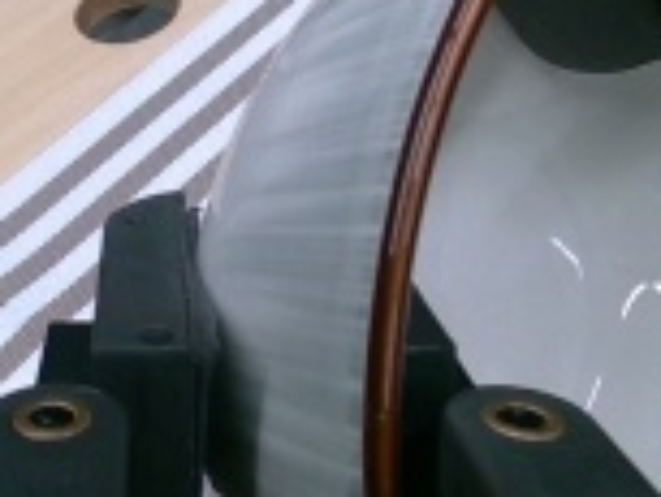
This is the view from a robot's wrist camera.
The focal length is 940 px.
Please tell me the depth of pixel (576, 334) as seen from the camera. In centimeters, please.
Roughly 16.8 cm.

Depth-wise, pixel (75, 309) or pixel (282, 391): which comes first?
Pixel (282, 391).

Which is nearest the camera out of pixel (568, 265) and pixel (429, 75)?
Pixel (429, 75).

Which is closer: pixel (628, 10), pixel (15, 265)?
Pixel (628, 10).

